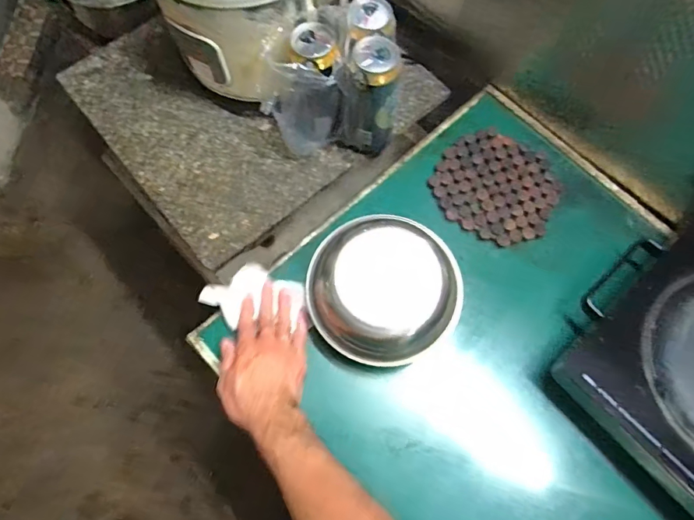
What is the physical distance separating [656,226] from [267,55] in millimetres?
593

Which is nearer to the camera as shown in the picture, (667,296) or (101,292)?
(667,296)

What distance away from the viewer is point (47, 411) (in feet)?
4.741

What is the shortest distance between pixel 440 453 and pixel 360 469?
97 millimetres

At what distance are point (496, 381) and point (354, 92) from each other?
0.409 m

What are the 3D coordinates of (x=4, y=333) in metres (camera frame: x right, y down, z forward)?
(-1.163, 0.250, 1.524)

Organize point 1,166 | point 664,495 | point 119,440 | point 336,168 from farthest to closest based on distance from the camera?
point 1,166, point 119,440, point 336,168, point 664,495

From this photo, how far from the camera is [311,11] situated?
1.881ft

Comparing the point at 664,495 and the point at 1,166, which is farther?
the point at 1,166

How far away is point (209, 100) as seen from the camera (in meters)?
0.748

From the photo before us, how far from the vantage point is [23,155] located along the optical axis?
1805 mm

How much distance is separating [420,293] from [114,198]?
178.6 centimetres

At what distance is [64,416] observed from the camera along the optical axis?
1439 mm

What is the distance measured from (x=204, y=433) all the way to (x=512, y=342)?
1.136 m

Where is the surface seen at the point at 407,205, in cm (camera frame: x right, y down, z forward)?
(8.7, -7.7, 64.3)

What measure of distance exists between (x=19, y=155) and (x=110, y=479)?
131.0cm

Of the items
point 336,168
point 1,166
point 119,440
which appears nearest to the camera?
point 336,168

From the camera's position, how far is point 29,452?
142.4 cm

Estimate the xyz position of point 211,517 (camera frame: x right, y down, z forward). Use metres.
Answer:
(-0.403, 0.766, 1.337)

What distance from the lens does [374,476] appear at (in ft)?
1.724

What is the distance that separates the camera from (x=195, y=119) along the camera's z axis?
730mm

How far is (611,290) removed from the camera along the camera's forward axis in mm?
564

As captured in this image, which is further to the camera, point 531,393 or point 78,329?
point 78,329
